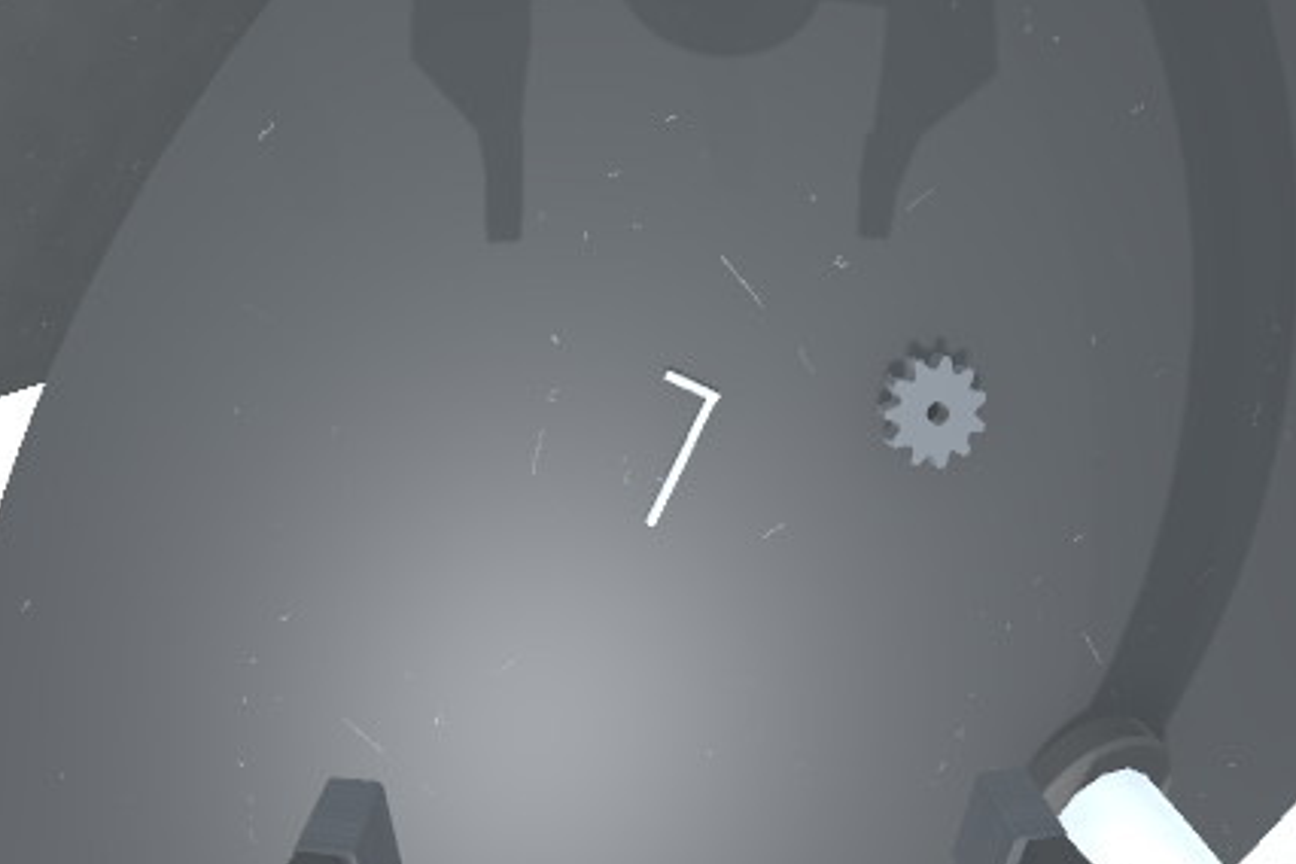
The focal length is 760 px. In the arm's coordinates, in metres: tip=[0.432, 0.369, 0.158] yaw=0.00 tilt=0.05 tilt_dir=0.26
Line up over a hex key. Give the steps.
Hex key: pixel (689, 445)
Spot straight below the gripper: (633, 527)
Offset right in the picture: about 0.017 m
Offset up in the picture: about 0.027 m
Picture right, in the arm's axes = (cos(yaw), sin(yaw)) = (cos(0.00), sin(0.00)) = (1.000, 0.000)
Picture up, in the arm's axes = (-sin(yaw), cos(yaw)) = (0.000, 1.000)
Move = offset right * picture right + offset up * picture up = 0.017 * (1.000, 0.000) + 0.027 * (0.000, 1.000) = (0.017, 0.027) m
Target = tip + move = (0.432, 0.369) + (0.017, 0.027) = (0.449, 0.396) m
Length of the move = sqrt(0.017^2 + 0.027^2) = 0.032 m
Lined up to begin with (within 0.02 m)? 0.032 >= 0.02, so no
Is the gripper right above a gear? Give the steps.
Gear: pixel (917, 406)
Spot straight below the gripper: (633, 527)
Offset right in the picture: about 0.090 m
Offset up in the picture: about 0.043 m
Picture right, in the arm's axes = (cos(yaw), sin(yaw)) = (cos(0.00), sin(0.00)) = (1.000, 0.000)
Picture up, in the arm's axes = (-sin(yaw), cos(yaw)) = (0.000, 1.000)
Move = offset right * picture right + offset up * picture up = 0.090 * (1.000, 0.000) + 0.043 * (0.000, 1.000) = (0.090, 0.043) m
Target = tip + move = (0.432, 0.369) + (0.090, 0.043) = (0.522, 0.412) m
Length of the move = sqrt(0.090^2 + 0.043^2) = 0.100 m
Lined up (within 0.02 m)? 0.100 >= 0.02, so no
